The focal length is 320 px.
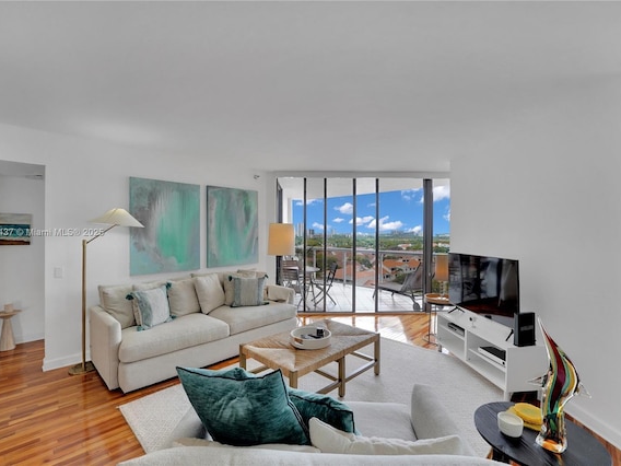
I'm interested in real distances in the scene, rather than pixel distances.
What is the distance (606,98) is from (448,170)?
2.99 m

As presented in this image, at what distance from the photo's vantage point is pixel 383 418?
1.68 metres

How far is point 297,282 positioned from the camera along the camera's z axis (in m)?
5.68

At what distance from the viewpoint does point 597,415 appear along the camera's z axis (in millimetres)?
2285

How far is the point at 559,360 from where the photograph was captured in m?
1.40

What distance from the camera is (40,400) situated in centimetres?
268

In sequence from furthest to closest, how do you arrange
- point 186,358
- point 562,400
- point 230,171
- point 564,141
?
point 230,171 > point 186,358 > point 564,141 > point 562,400

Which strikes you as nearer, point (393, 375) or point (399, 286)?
point (393, 375)

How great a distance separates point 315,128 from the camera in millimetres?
3188

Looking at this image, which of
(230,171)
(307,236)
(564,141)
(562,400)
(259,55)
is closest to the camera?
(562,400)

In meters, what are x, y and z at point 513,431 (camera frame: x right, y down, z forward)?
(0.92, 0.90, 1.45)

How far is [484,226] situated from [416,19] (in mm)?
2738

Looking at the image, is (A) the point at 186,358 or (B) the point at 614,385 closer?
(B) the point at 614,385

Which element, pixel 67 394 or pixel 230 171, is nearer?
pixel 67 394

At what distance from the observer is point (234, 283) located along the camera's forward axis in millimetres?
4139

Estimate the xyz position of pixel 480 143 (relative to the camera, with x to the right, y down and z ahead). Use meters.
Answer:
(1.93, -1.01, 3.63)

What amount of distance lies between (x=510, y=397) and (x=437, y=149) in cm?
271

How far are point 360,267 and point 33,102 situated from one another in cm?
473

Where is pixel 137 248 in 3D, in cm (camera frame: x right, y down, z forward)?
(-206, 19, 385)

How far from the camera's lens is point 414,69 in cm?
203

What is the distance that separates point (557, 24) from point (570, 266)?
5.85 ft

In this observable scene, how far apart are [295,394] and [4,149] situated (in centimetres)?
364

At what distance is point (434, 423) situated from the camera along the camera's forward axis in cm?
144
